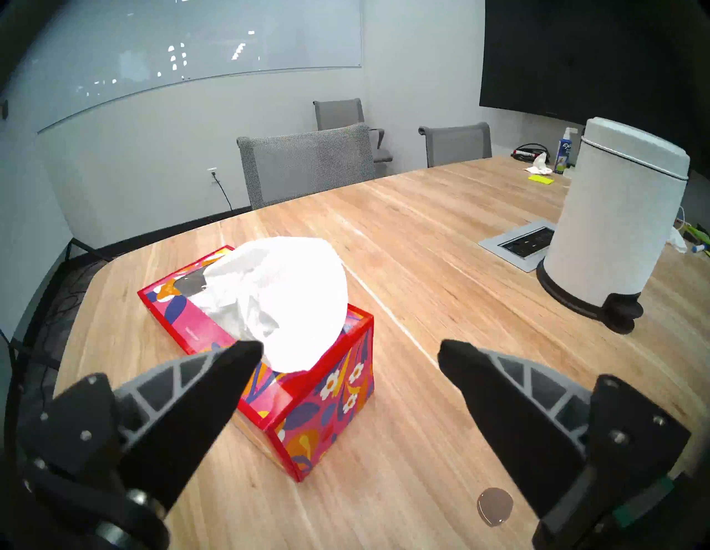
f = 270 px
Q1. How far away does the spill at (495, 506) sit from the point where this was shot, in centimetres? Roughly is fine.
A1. 19 centimetres

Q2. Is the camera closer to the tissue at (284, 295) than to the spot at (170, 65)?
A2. yes

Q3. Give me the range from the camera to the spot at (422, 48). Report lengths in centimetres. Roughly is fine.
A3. 160 centimetres

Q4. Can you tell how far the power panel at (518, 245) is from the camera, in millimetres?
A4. 533 millimetres

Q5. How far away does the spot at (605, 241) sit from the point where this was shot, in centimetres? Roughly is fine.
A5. 31 centimetres

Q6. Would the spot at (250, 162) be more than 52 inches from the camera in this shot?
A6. no

